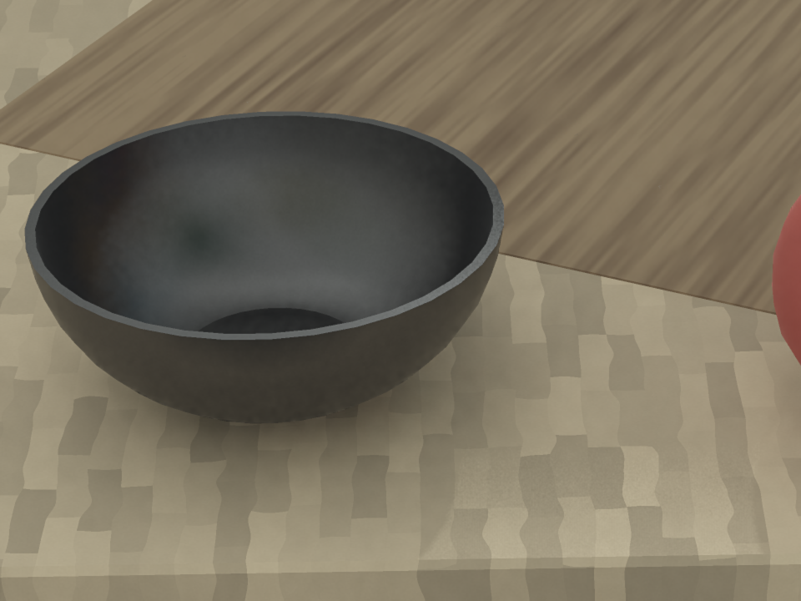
Comparing the bowl seen at (266, 260) with the surface at (405, 542), the object at greater depth is the bowl seen at (266, 260).
The camera sees the surface at (64, 312) at a depth of 75.7cm.
The depth at the surface at (345, 229) is 84.3cm.
The 3D distance between the bowl seen at (266, 260) and the surface at (64, 312) comes to 10.2cm.
The camera sees the surface at (397, 169) at a depth of 83.6cm.
distance from the surface at (206, 230) to the surface at (345, 229) is roughly 4.2cm
The estimated depth of the surface at (206, 230) from the camera is 84.4cm.
The estimated depth of the surface at (145, 146) from the camera is 83.4cm.
